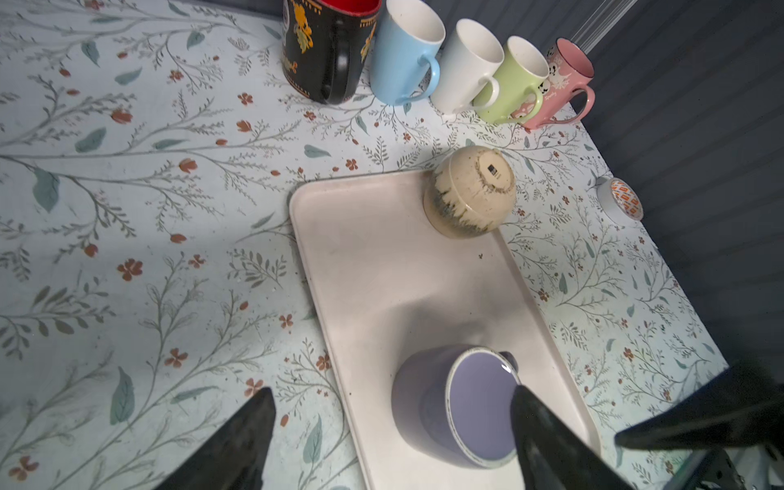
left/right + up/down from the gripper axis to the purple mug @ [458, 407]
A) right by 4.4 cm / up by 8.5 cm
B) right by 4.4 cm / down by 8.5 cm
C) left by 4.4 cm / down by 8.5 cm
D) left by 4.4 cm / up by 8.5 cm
B)
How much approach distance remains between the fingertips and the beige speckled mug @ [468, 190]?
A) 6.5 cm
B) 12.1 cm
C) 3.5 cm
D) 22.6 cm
D)
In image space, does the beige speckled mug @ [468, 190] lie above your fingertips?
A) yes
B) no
A)
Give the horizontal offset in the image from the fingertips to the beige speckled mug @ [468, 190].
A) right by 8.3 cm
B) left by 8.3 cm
A)
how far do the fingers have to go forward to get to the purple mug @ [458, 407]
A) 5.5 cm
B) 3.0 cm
A)
